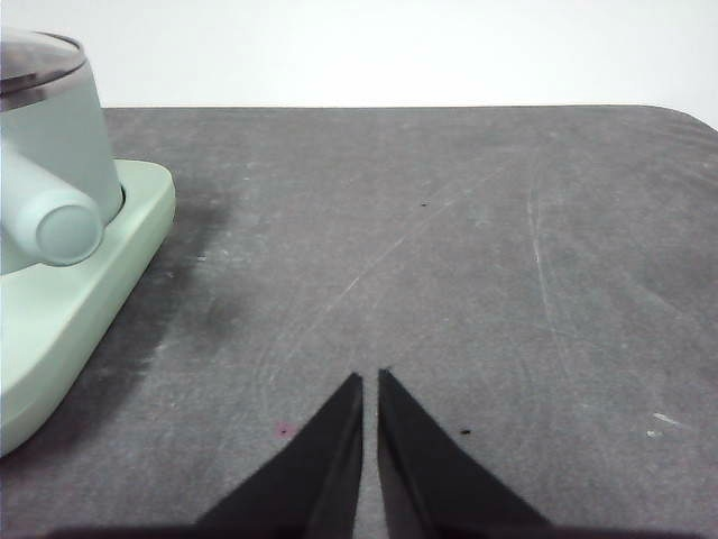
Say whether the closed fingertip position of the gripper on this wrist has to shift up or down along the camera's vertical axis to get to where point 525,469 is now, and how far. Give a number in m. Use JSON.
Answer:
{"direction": "down", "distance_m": 0.064}

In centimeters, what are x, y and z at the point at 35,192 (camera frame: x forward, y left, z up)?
(19.3, 12.7, 2.9)

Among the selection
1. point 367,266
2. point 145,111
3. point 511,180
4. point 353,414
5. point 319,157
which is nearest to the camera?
point 353,414

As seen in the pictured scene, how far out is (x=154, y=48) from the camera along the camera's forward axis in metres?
0.653

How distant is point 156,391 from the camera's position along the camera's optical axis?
0.890 feet

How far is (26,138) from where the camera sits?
245mm

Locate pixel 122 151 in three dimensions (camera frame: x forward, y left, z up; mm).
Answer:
(549, 265, 126)

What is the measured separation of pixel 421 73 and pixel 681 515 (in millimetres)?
595

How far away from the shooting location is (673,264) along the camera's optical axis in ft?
1.241

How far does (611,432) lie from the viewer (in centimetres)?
25.2

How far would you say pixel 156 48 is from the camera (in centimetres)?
65.3

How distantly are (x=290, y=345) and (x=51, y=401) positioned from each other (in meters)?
0.122

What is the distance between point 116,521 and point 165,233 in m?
0.200

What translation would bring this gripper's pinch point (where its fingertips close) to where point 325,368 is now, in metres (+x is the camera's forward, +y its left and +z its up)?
(0.163, 0.025, -0.028)

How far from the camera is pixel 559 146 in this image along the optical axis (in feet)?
1.899

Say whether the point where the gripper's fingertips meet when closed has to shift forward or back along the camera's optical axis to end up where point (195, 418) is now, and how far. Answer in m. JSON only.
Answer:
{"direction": "forward", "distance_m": 0.134}

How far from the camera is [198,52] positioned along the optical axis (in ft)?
2.158

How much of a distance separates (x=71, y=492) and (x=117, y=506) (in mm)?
24

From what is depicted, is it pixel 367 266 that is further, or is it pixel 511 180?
pixel 511 180

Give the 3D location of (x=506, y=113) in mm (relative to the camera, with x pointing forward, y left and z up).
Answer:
(679, -185, 206)

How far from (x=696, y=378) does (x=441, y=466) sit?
0.878 ft

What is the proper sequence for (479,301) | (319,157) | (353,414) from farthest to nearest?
(319,157) → (479,301) → (353,414)

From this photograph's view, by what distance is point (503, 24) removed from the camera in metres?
0.650

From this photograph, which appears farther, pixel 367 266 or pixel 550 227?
pixel 550 227

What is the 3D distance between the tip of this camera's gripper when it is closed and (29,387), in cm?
16.8

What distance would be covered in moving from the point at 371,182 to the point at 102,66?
16.83 inches

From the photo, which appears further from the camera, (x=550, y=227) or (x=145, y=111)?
(x=145, y=111)
